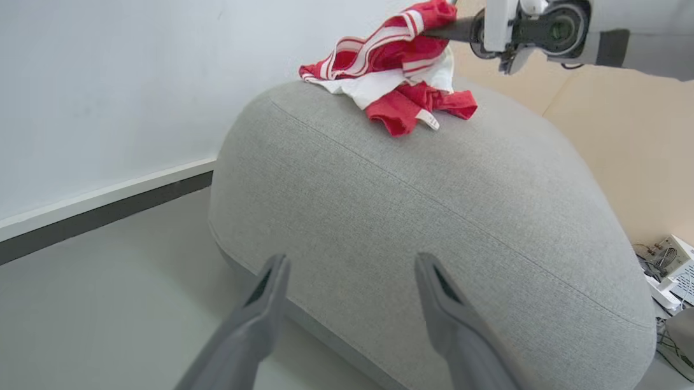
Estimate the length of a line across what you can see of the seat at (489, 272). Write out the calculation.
Real size ≈ 51.1 cm
Opposite edges: (253, 100), (639, 381)
Apparent size = √((639 - 253)² + (381 - 100)²) = 477 px
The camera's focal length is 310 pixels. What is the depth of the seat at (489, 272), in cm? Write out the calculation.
Distance = focal length · real size / apparent size = 310 · 51.1 / 477 = 33.2 cm
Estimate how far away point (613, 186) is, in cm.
124.4
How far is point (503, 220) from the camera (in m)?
0.31
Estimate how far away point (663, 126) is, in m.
1.08
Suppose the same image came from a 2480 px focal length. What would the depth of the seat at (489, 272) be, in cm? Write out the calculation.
Distance = focal length · real size / apparent size = 2480 · 51.1 / 477 = 265.7 cm
